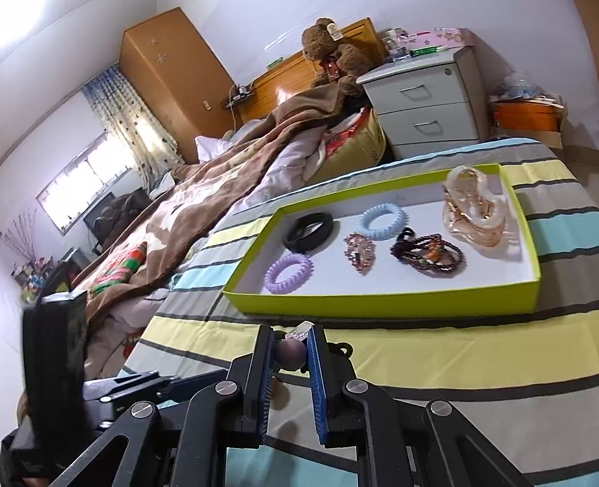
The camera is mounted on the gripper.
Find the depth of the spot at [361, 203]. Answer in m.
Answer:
Roughly 0.31m
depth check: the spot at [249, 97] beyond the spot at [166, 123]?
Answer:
No
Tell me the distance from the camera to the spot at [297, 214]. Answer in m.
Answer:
Roughly 0.36m
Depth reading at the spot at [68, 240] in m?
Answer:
Roughly 2.00m
